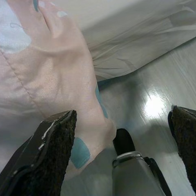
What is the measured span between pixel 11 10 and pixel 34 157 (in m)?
0.118

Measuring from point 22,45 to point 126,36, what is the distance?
0.687 ft

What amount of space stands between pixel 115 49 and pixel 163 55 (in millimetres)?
408

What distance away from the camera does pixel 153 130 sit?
2.025 feet

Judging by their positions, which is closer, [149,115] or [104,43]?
[104,43]

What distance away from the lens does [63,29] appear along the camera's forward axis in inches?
7.35

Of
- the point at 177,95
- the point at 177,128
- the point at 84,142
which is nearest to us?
the point at 177,128

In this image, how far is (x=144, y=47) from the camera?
1.182ft

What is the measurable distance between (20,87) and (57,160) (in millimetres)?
65

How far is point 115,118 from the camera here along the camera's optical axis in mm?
637

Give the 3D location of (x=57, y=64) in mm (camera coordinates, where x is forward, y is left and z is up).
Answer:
(141, 34, 28)

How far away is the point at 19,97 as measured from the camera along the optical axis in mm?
120

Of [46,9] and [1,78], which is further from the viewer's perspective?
[46,9]

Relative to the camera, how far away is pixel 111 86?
2.112 ft

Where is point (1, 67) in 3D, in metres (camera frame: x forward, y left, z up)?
(0.115, 0.065, 0.021)

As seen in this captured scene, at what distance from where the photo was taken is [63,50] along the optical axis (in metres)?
0.155

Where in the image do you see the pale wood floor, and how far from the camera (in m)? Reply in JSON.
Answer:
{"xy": [189, 73], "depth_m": 0.619}

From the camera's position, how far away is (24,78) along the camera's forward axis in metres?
0.120
